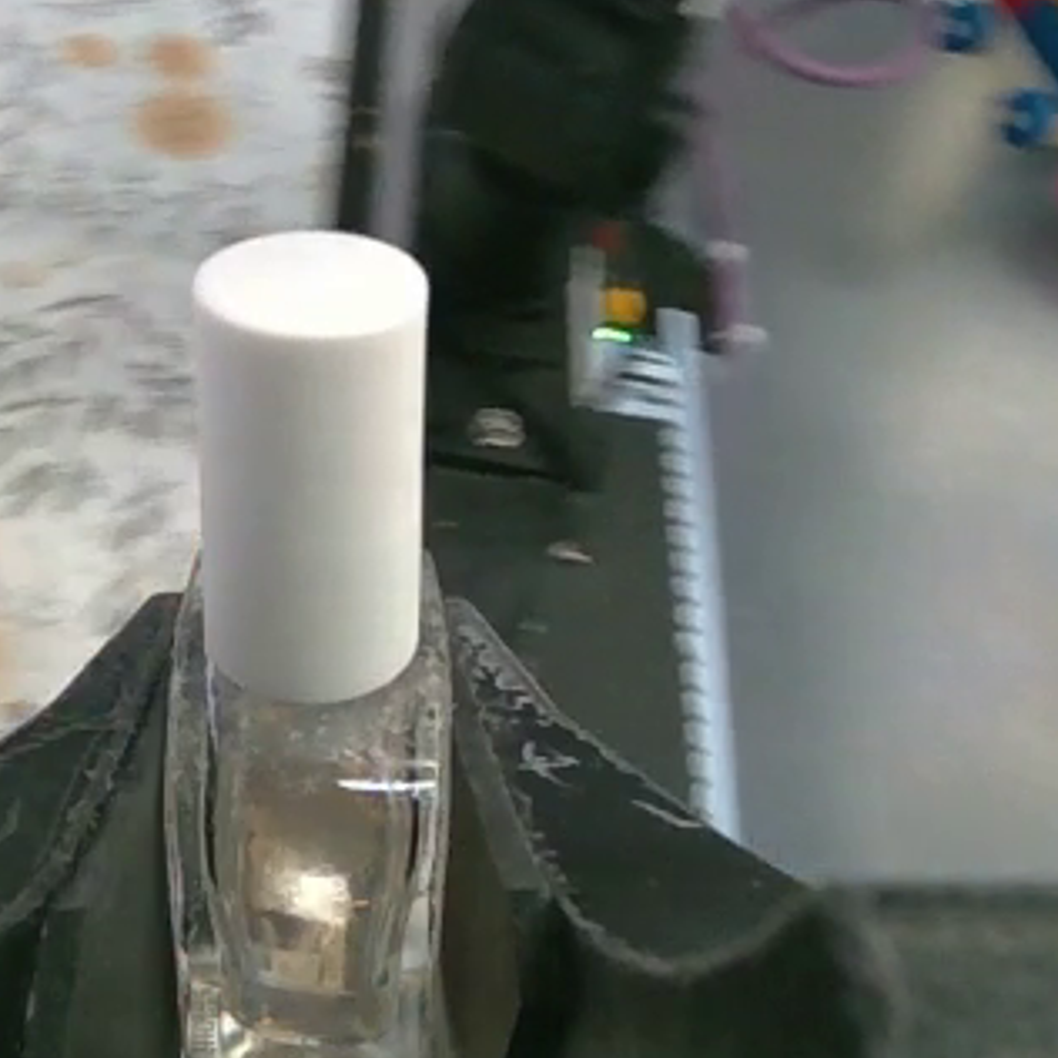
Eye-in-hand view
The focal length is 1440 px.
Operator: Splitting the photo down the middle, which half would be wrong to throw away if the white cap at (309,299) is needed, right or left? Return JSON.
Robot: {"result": "left"}
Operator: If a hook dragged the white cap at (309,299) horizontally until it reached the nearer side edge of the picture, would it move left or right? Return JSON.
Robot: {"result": "left"}
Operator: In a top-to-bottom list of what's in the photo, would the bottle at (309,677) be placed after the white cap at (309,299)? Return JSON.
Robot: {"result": "yes"}
